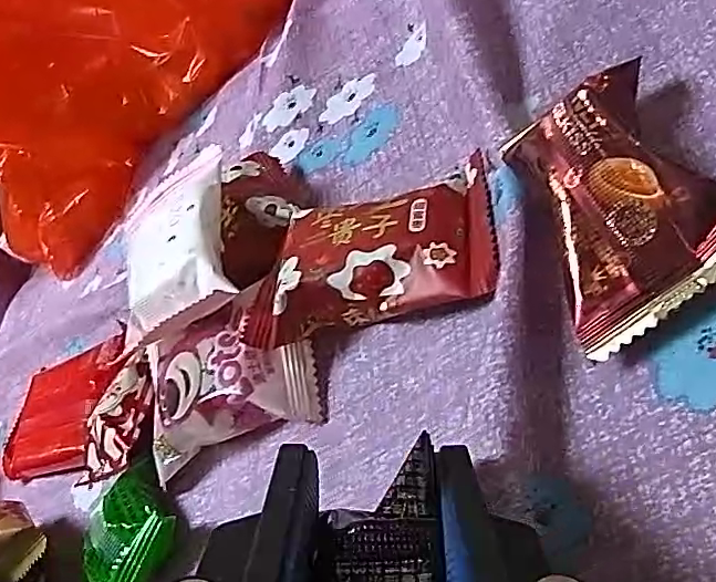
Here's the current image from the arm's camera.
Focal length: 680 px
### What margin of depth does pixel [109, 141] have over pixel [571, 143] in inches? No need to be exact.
9 inches

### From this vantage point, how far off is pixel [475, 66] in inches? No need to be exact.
8 inches

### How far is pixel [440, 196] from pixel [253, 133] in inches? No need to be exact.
6 inches

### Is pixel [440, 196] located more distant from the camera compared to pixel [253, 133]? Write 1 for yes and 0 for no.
0

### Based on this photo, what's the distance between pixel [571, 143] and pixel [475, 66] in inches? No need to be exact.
3 inches

